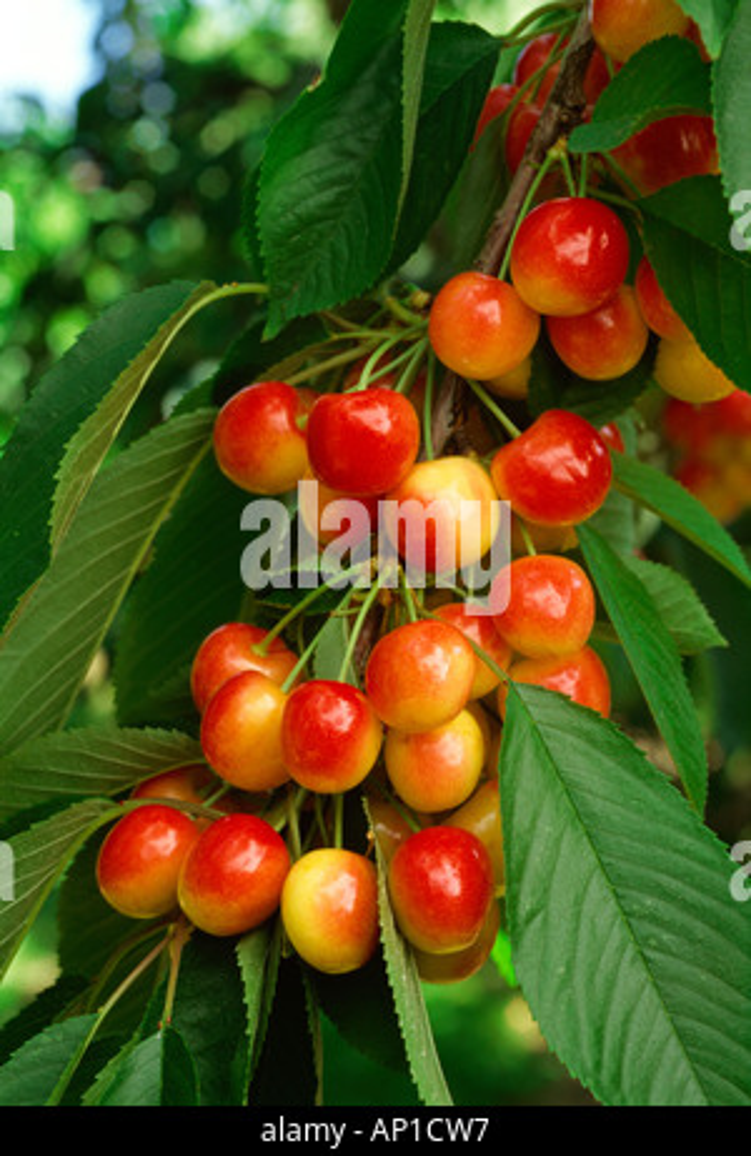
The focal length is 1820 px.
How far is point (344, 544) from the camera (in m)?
0.393
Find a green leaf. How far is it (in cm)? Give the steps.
Pixel: (409, 1002)
Endpoints: (376, 846), (436, 1107)
Size in the image = sqrt((436 - 376)^2 + (1107 - 846)^2) = 268 px
Physical size ≈ 5.1 cm
Depth = focal length * physical size / size in the image = 1820 * 5.1 / 268 = 34.6 cm
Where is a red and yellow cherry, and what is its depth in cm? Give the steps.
Pixel: (234, 877)
Endpoints: (204, 929), (264, 821)
Size in the image = sqrt((264 - 204)^2 + (929 - 821)^2) = 124 px
Physical size ≈ 2.4 cm
Depth = focal length * physical size / size in the image = 1820 * 2.4 / 124 = 35.2 cm
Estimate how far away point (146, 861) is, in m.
0.372
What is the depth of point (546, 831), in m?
0.351
